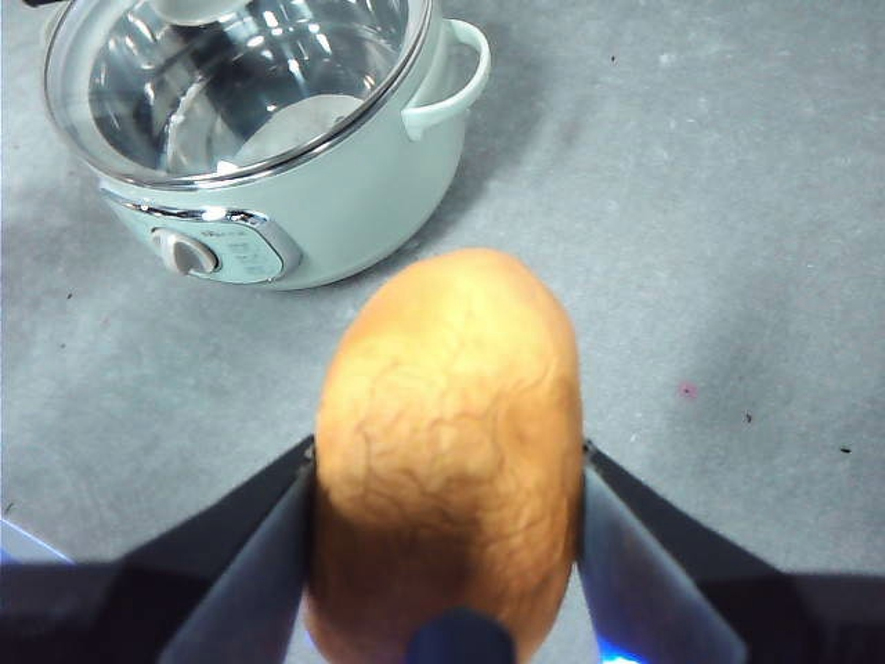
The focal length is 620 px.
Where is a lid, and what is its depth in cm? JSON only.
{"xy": [216, 90], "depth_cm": 45.7}
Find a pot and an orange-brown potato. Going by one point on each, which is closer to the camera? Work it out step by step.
Pot: pixel (271, 141), depth: about 48.2 cm
Orange-brown potato: pixel (450, 439), depth: about 9.5 cm
Comparison: 9.5 < 48.2
Answer: orange-brown potato
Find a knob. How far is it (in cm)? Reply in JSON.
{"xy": [185, 255], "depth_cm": 37.2}
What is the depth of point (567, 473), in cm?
10.5
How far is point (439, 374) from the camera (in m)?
0.097
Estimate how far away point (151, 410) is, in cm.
42.7
